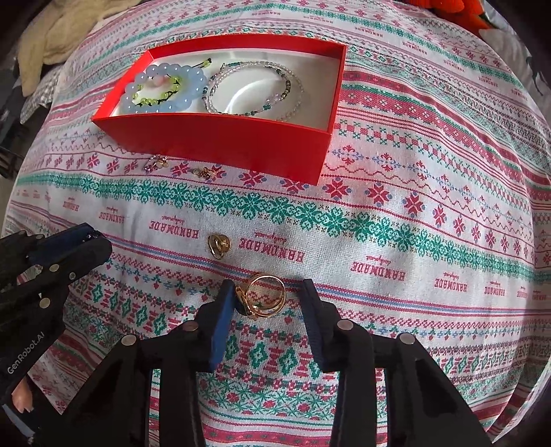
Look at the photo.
depth to the spot at 271,401 (m)	0.094
real distance the spot at 370,328 to the spot at 238,215 (m)	0.108
depth at the spot at 416,153 (m)	0.124
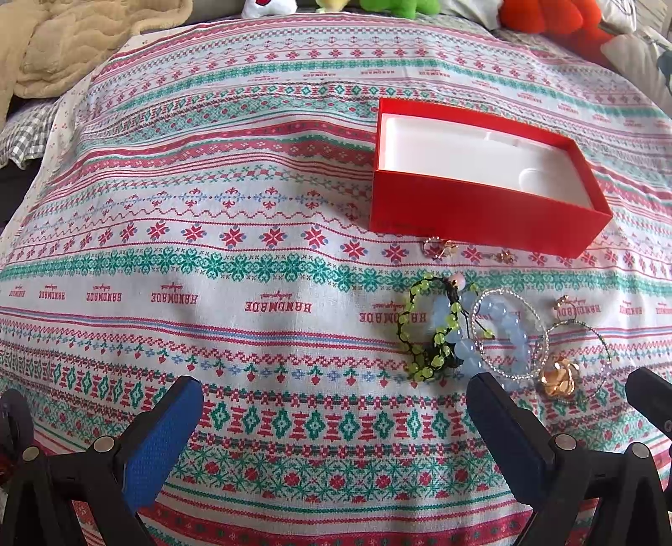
depth to the spot at 459,134 (m)	0.205
real distance the spot at 237,152 to the spot at 459,134 (m)	0.175
depth at the spot at 237,152 (m)	0.221
